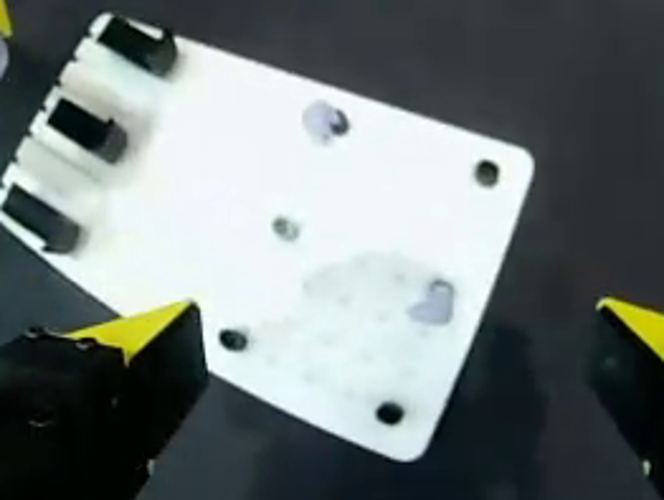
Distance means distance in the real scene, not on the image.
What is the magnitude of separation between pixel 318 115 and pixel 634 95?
167 millimetres

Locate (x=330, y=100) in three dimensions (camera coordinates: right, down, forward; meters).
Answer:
(-0.001, -0.078, 0.273)

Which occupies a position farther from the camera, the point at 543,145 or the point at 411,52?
the point at 411,52

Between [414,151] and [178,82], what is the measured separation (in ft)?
0.48

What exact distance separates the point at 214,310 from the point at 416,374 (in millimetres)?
102

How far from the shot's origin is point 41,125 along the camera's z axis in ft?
1.04

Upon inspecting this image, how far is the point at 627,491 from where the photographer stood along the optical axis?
208 millimetres

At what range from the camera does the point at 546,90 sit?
0.26 metres

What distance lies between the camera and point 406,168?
0.841 ft

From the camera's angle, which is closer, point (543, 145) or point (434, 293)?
point (434, 293)

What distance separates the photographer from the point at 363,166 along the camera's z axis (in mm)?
262

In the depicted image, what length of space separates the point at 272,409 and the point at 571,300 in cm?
15.0

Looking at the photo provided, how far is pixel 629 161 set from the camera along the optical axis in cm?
23.7

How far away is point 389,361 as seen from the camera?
24.0 centimetres

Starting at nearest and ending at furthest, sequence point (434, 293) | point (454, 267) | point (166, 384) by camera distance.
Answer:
1. point (166, 384)
2. point (434, 293)
3. point (454, 267)

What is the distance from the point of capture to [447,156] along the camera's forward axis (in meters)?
0.25

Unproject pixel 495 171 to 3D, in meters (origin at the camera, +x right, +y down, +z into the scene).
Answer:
(0.077, -0.036, 0.244)

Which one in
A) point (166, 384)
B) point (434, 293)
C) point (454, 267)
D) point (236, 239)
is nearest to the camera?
point (166, 384)

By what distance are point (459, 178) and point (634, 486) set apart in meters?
0.17

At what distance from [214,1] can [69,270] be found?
0.19 metres

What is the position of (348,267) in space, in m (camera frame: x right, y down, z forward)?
(0.008, 0.008, 0.253)

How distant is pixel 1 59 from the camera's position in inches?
5.87
